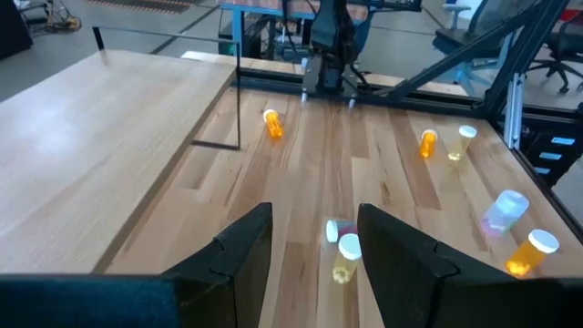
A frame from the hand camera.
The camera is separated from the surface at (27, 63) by two hundred forty-eight centimetres.
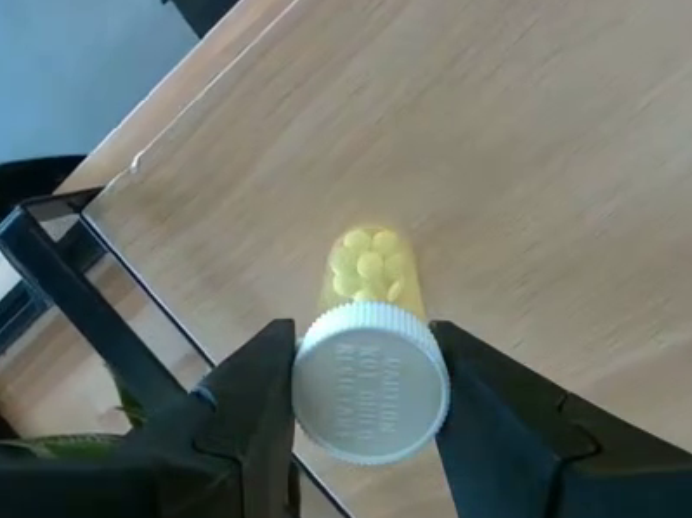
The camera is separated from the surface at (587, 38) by fourteen centimetres.
